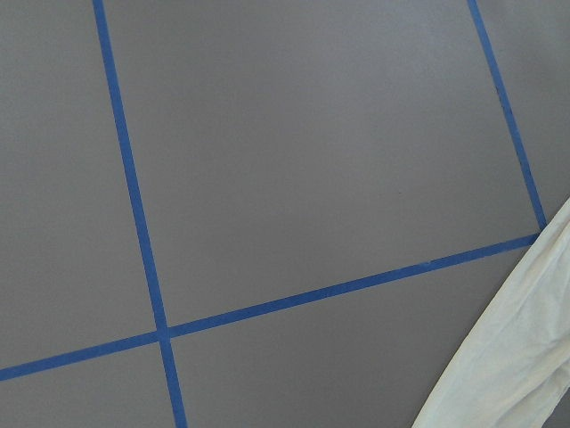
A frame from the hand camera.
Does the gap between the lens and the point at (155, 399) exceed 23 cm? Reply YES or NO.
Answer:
YES
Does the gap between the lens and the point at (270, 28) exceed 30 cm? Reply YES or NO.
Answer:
YES
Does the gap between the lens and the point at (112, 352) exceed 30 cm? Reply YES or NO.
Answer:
YES
